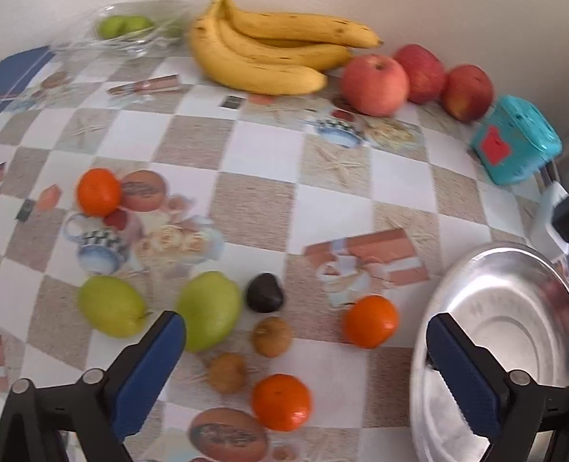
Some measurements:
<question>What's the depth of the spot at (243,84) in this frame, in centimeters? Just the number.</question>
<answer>27.9</answer>
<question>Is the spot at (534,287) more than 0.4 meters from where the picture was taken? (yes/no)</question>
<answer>No.</answer>
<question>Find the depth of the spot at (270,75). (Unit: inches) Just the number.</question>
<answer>10.7</answer>
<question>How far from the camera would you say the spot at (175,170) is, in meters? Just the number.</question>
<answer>0.239</answer>
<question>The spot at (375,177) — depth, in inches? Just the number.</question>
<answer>10.1</answer>
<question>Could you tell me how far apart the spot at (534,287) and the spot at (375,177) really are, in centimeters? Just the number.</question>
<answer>19.8</answer>
